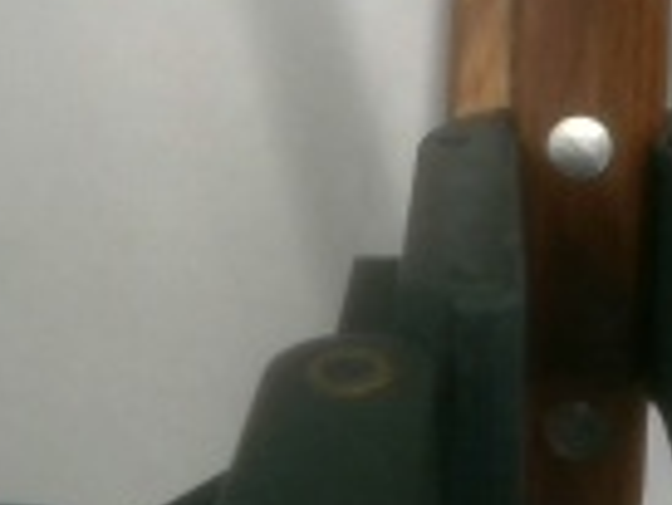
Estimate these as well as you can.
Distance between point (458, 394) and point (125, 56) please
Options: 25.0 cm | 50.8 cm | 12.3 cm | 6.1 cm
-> 12.3 cm
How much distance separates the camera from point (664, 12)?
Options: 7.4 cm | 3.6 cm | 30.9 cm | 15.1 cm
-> 7.4 cm
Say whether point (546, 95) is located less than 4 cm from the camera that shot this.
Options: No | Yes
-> No
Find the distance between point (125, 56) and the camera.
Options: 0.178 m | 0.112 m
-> 0.178 m
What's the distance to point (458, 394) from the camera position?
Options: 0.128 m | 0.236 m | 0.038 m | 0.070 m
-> 0.070 m
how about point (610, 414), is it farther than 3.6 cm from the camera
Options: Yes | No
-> Yes
